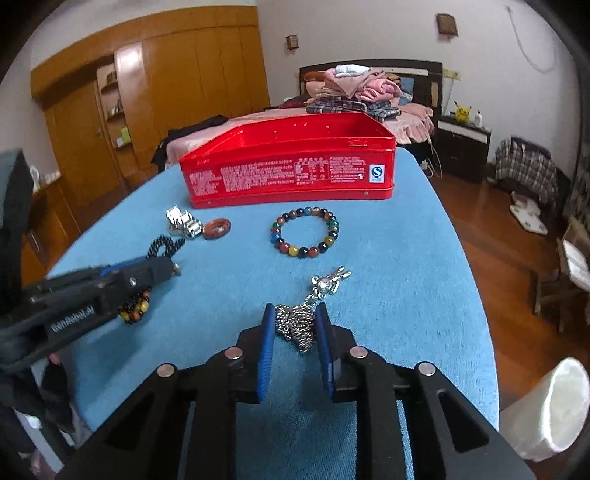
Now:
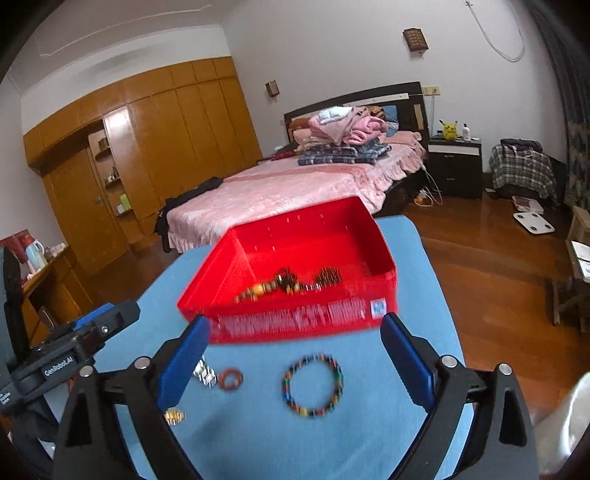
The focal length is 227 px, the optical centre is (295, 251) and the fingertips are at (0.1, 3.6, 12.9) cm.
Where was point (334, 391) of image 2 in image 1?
[328, 235]
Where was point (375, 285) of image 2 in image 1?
[375, 145]
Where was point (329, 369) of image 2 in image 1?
[324, 221]
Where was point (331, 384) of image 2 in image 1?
[325, 231]
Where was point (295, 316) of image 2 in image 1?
[295, 169]
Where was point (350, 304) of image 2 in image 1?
[351, 163]
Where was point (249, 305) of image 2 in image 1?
[252, 149]
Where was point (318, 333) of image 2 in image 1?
[315, 197]
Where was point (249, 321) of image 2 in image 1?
[248, 172]
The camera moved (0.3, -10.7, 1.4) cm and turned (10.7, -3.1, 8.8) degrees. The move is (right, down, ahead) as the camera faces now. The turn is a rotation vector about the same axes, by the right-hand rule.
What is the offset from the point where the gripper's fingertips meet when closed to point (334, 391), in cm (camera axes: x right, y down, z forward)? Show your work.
Same point in image 1: (328, 235)
Lens distortion: too large to triangulate
Depth by eye ≈ 16.8 cm
Right of the camera ≈ 3.4 cm
Down from the camera ≈ 12.1 cm
From the fingertips = (right, down, depth) - fingertips = (3.4, 12.1, 16.8) - (0.1, 3.6, 12.9) = (3.3, 8.5, 3.9) cm
Between the fingers? no
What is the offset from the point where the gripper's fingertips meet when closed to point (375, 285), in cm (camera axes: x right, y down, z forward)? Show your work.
Same point in image 1: (375, 145)
Lens distortion: too large to triangulate
Depth by eye ≈ 18.9 cm
Right of the camera ≈ 7.0 cm
Down from the camera ≈ 2.9 cm
From the fingertips = (right, down, depth) - fingertips = (7.0, 2.9, 18.9) - (0.1, 3.6, 12.9) = (6.9, -0.7, 6.0) cm
Between the fingers? no
